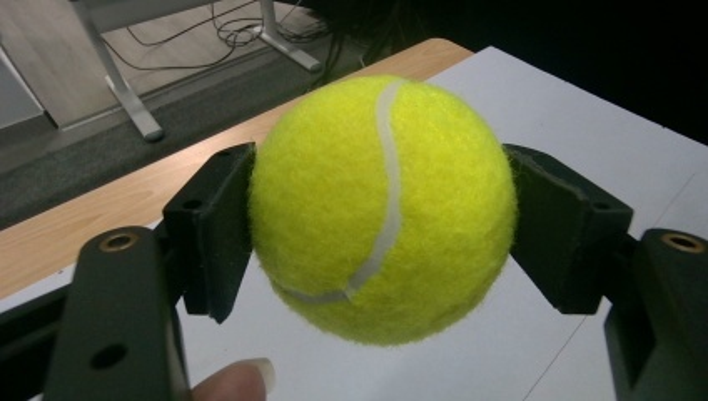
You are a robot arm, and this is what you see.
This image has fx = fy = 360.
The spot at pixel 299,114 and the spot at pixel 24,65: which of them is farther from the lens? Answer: The spot at pixel 24,65
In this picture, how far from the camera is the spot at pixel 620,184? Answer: 37.3cm
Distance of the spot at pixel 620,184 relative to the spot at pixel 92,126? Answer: 171.1cm
